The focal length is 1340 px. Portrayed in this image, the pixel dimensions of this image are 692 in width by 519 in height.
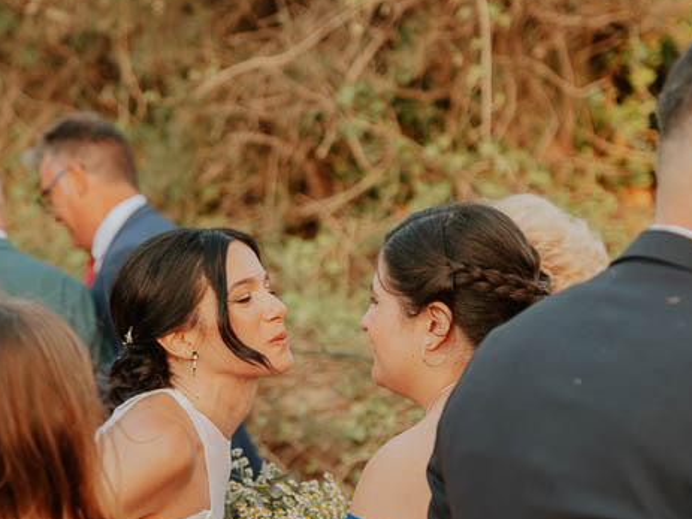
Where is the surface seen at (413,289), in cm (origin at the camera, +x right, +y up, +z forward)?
(14, -6, 287)

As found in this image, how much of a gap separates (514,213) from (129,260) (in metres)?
1.33

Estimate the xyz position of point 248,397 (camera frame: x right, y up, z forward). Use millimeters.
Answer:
(-238, -338, 3274)

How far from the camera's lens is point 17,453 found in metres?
2.02

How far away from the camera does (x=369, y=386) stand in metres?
6.20

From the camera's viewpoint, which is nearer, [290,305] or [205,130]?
[290,305]

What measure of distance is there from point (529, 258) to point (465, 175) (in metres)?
6.28

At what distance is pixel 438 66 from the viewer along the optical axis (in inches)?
371

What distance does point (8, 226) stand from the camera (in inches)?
404

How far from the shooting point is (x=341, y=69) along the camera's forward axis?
9.28m

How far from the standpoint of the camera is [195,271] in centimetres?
324

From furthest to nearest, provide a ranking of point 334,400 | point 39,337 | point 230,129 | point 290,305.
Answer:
point 230,129, point 290,305, point 334,400, point 39,337

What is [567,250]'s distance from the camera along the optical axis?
4043 millimetres

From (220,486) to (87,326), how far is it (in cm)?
235

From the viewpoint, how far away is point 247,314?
3.21m

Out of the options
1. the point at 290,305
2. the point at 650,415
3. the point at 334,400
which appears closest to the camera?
the point at 650,415

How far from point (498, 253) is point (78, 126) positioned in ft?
12.0

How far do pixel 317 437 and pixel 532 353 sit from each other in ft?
13.1

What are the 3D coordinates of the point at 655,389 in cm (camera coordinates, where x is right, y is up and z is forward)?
(38, -16, 173)

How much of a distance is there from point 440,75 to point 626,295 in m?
7.70

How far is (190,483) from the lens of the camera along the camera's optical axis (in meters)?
3.01

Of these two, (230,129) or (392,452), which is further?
(230,129)
